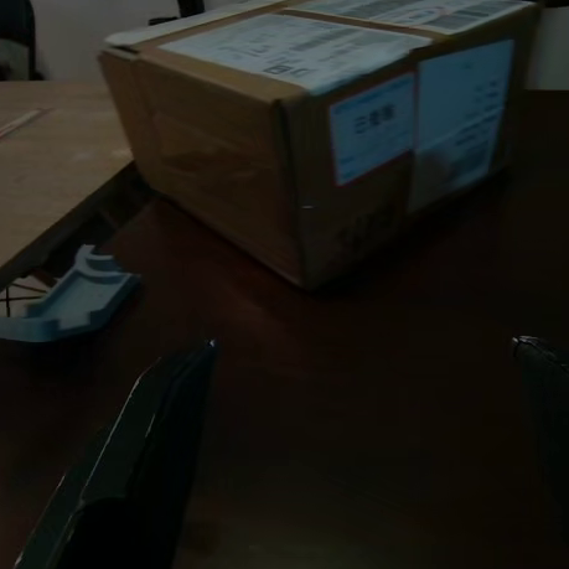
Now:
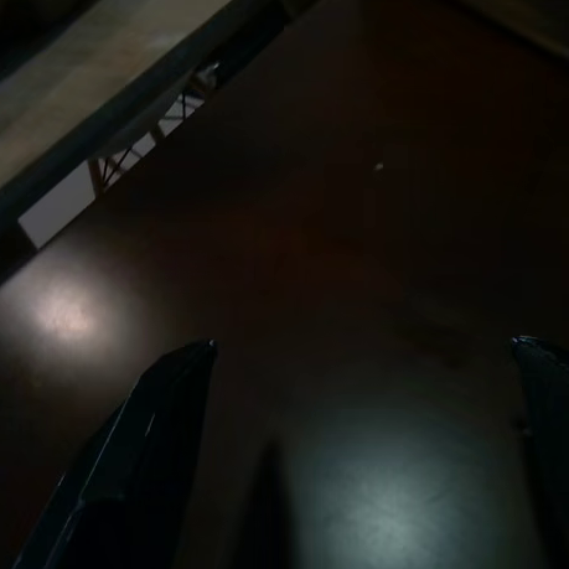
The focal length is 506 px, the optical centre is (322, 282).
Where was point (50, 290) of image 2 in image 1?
out of view
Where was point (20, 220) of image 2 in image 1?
out of view
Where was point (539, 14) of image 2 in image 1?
[268, 257]
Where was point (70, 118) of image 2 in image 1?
out of view
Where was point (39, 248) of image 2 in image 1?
out of view
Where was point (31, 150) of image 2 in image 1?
out of view
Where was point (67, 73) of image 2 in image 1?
out of view
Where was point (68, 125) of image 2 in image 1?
out of view
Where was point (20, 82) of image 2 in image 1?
out of view
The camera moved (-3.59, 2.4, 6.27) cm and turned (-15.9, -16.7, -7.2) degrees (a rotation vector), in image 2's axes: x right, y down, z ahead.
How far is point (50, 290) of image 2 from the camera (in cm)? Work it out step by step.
In image 1: out of view, so can't triangulate
Estimated depth ≈ 19.7 cm
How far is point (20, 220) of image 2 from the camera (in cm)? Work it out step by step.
In image 1: out of view, so can't triangulate
Estimated depth ≈ 24.1 cm
